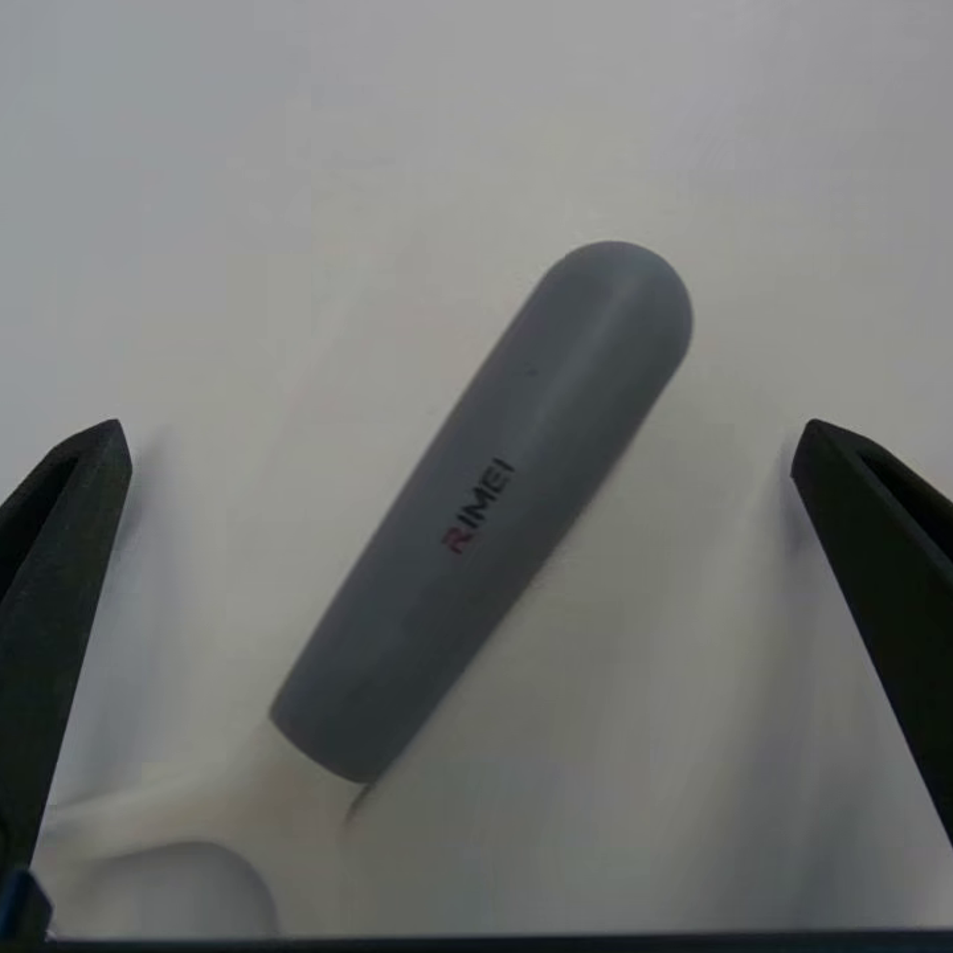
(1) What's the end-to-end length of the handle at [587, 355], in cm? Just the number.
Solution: 8.8
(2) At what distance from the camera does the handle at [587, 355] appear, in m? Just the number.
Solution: 0.120
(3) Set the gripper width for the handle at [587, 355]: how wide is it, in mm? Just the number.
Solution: 23
